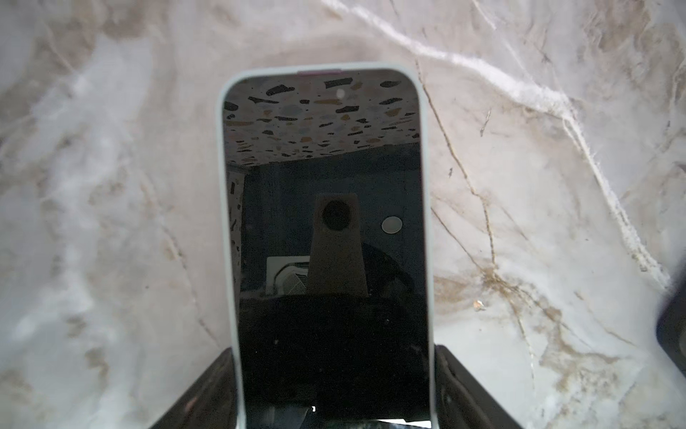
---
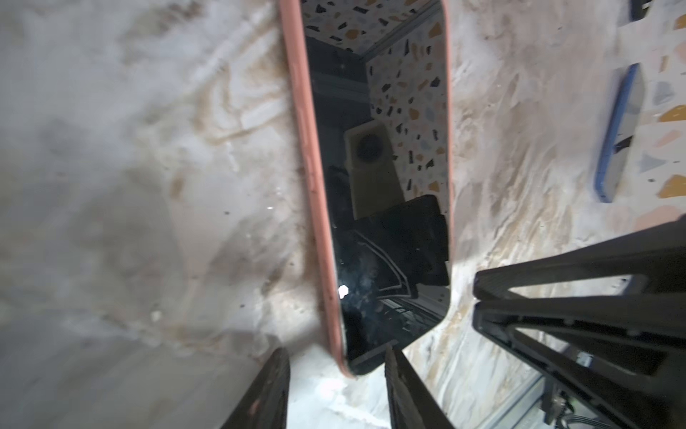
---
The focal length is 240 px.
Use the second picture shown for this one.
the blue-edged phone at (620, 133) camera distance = 28.6 centimeters
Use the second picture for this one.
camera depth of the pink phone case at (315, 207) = 9.0 centimeters
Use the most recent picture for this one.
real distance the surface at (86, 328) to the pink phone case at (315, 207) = 7.2 centimeters
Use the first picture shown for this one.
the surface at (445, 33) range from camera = 11.8 centimeters
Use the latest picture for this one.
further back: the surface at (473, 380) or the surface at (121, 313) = the surface at (473, 380)
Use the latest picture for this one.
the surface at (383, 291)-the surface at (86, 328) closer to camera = the surface at (86, 328)
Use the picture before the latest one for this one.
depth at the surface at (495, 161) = 12.5 centimeters
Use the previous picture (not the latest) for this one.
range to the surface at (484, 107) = 12.3 centimeters
